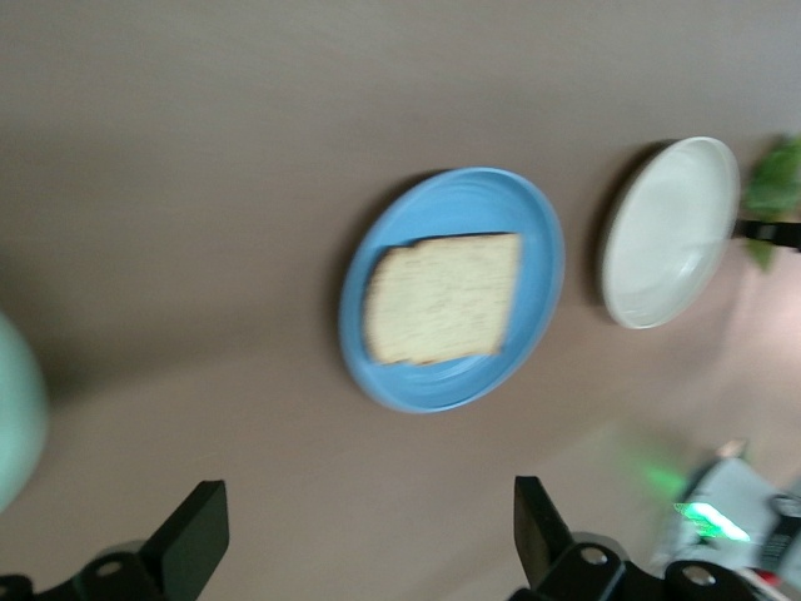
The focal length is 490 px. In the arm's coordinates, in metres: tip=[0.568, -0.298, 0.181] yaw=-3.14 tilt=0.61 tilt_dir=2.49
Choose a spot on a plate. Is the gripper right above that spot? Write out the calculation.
Plate: pixel (473, 199)
Where the gripper would land: (245, 296)
Offset right in the image: about 0.176 m
Offset up in the image: about 0.041 m
Image right, in the arm's axes = (cos(yaw), sin(yaw)) = (cos(-3.14), sin(-3.14)) = (-1.000, -0.002)
Image up, in the arm's axes = (-sin(yaw), cos(yaw)) = (0.002, -1.000)
Move = offset right * image right + offset up * image up = 0.176 * (-1.000, -0.002) + 0.041 * (0.002, -1.000) = (-0.176, -0.041) m
New position = tip + move = (0.568, -0.298) + (-0.176, -0.041) = (0.392, -0.339) m
Distance to move = sqrt((-0.176)^2 + (-0.041)^2) = 0.181 m
Lined up (within 0.02 m)? 0.181 >= 0.02, so no
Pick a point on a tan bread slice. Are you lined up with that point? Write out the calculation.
Tan bread slice: pixel (441, 293)
Where the gripper would land: (245, 296)
Offset right in the image: about 0.141 m
Offset up in the image: about -0.025 m
Image right, in the arm's axes = (cos(yaw), sin(yaw)) = (cos(-3.14), sin(-3.14)) = (-1.000, -0.002)
Image up, in the arm's axes = (-sin(yaw), cos(yaw)) = (0.002, -1.000)
Move = offset right * image right + offset up * image up = 0.141 * (-1.000, -0.002) + (-0.025) * (0.002, -1.000) = (-0.141, 0.025) m
New position = tip + move = (0.568, -0.298) + (-0.141, 0.025) = (0.427, -0.273) m
Distance to move = sqrt((-0.141)^2 + 0.025^2) = 0.143 m
Lined up (within 0.02 m)? 0.143 >= 0.02, so no
